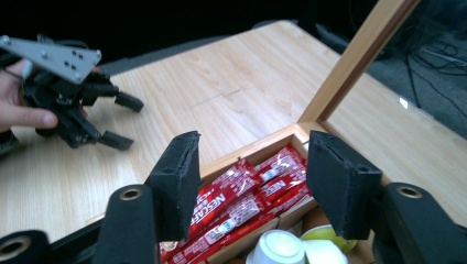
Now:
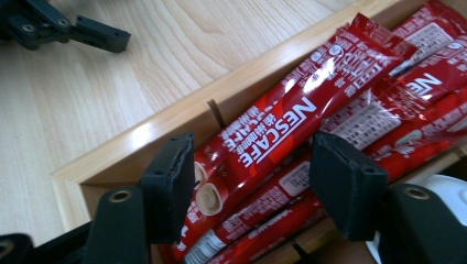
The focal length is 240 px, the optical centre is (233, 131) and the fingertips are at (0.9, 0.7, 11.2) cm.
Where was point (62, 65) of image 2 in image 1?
[83, 156]
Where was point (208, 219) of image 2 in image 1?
[167, 253]
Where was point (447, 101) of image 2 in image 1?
[286, 195]
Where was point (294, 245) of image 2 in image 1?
[206, 263]
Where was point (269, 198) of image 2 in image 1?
[198, 244]
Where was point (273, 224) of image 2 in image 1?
[199, 259]
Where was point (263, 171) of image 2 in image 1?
[198, 228]
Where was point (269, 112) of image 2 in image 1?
[205, 198]
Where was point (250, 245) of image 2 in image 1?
out of view
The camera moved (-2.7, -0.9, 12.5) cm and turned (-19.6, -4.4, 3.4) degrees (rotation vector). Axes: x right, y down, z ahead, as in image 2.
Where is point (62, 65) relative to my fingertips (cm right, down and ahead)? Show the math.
Match in image 1: (83, 156)
Lens distortion: small
With the camera's turn undone = (83, 156) rotated by (19.6, 4.4, -3.4) degrees = (105, 82)
Shift in x = 105 - 62 = 43 px
Pixels from centre = 105 - 233 = -128 px
Depth = (focal length × move right - pixels from centre × move ahead) / shift = (240 × (-2.7) - (-128) × 12.5) / 43 = (-648 - (-1600)) / 43 = 952 / 43 = 22.1 cm
Right of the camera ≈ -15.9 cm
Down from the camera ≈ -6.2 cm
Offset = (right, down, depth) - fingertips = (-15.9, -6.2, 22.1) - (0.9, 0.7, 11.2) = (-16.8, -6.9, 10.9) cm
Between the fingers? no
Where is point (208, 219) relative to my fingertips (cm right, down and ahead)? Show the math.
Match in image 1: (167, 253)
Lens distortion: small
With the camera's turn undone = (167, 253) rotated by (19.6, 4.4, -3.4) degrees = (196, 163)
Shift in y = 163 - 219 = -56 px
Pixels from centre = 163 - 131 = 32 px
Depth = (focal length × move down - pixels from centre × move ahead) / shift = (240 × (-0.9) - 32 × 12.5) / (-56) = (-216 - 400) / (-56) = -616 / (-56) = 11.0 cm
Right of the camera = (x - centre x) × depth / focal length = (208 - 233) × 11.0 / 240 = -1.1 cm
Down from the camera = (y - centre y) × depth / focal length = (219 - 131) × 11.0 / 240 = 4.0 cm
Offset = (right, down, depth) - fingertips = (-1.1, 4.0, 11.0) - (0.9, 0.7, 11.2) = (-2.0, 3.3, -0.2) cm
Between the fingers? no
